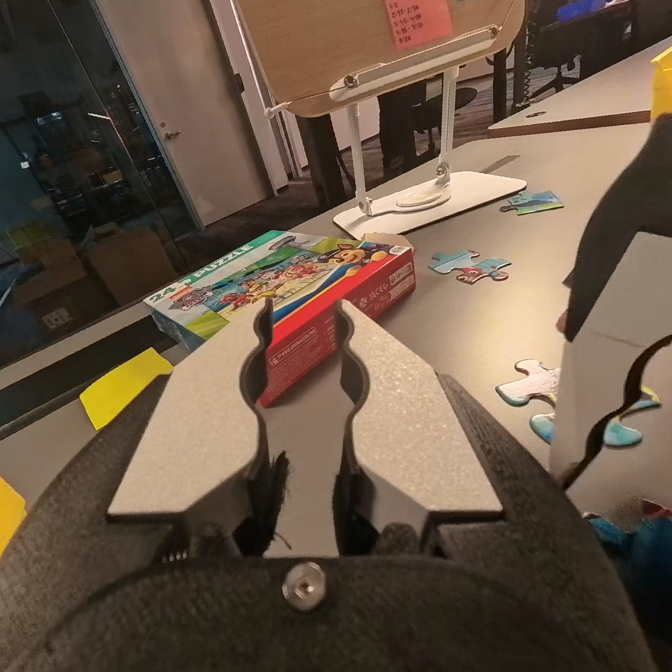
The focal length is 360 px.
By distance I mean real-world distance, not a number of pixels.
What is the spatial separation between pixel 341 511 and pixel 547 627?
0.460 ft

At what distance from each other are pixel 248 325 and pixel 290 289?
0.648 feet

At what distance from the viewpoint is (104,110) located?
10.594ft

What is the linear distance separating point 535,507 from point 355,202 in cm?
61.3

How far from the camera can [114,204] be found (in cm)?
349.6

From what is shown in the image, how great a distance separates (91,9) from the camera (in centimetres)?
287.2

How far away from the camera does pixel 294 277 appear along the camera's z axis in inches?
12.73

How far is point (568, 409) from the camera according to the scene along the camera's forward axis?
0.142 meters

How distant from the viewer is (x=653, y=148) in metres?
0.118

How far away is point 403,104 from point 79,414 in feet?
9.943

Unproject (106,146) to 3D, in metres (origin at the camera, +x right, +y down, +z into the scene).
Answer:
(-2.295, -1.870, 3.421)

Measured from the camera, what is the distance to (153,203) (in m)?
3.564

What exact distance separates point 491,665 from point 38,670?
5.4cm

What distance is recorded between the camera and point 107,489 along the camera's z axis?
0.063m

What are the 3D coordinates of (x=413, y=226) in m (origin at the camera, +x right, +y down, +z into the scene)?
(0.091, -0.133, 0.454)

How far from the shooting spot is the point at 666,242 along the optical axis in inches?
4.61

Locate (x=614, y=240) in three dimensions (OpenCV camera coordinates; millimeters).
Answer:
(90, -31, 126)
